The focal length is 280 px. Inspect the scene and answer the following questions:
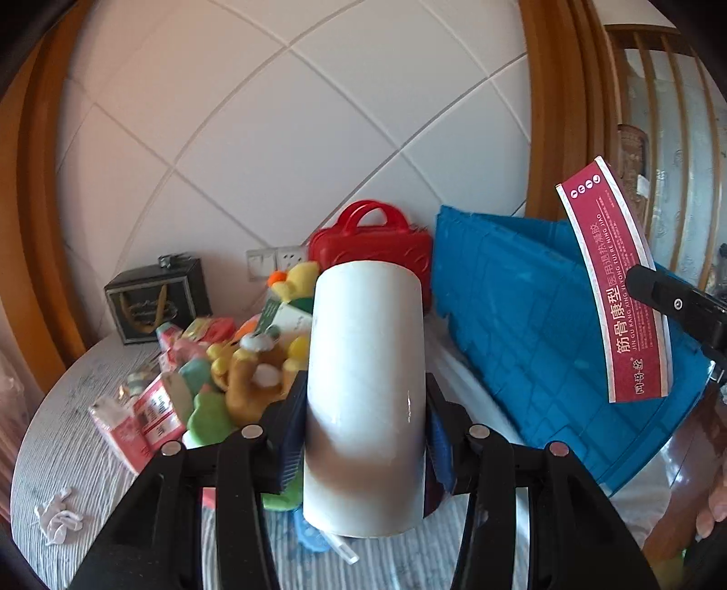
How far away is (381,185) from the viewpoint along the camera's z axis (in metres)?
0.68

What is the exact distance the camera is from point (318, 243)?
1.882ft

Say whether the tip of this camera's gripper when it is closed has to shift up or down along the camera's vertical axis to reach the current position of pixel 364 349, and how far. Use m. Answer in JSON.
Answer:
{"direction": "up", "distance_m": 0.021}

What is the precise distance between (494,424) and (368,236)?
0.44m

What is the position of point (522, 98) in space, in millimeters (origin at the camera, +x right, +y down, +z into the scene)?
(526, -687, 606)

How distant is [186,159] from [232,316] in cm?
45.0

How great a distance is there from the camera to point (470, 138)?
65.5 centimetres

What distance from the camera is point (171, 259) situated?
0.57 m

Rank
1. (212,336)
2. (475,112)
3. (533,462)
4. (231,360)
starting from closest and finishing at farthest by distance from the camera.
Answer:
1. (533,462)
2. (231,360)
3. (212,336)
4. (475,112)

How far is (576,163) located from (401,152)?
1.913ft

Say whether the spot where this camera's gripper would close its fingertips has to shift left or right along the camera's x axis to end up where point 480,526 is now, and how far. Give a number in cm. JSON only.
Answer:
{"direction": "right", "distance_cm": 2.6}

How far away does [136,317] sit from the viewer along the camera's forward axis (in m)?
0.54

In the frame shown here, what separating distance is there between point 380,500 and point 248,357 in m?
0.26

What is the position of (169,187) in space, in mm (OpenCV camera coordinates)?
(-484, -303, 533)

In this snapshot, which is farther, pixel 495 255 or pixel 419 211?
pixel 419 211

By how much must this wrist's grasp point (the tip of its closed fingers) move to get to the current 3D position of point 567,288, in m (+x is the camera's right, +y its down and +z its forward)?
(0.215, -0.055, 0.104)

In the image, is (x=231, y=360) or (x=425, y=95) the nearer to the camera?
(x=231, y=360)

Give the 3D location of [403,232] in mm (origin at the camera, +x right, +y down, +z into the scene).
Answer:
(93, -168, 608)

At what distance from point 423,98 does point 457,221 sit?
413 millimetres

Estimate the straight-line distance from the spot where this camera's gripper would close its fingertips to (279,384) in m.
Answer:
0.23

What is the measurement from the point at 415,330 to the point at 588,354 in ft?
0.74

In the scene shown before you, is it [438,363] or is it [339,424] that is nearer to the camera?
[339,424]

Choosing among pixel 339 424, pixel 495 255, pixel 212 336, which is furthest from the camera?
pixel 212 336

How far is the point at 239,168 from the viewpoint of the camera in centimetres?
56.9

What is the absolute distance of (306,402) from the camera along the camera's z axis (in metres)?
0.10

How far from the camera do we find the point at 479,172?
71.2cm

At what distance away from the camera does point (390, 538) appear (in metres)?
0.26
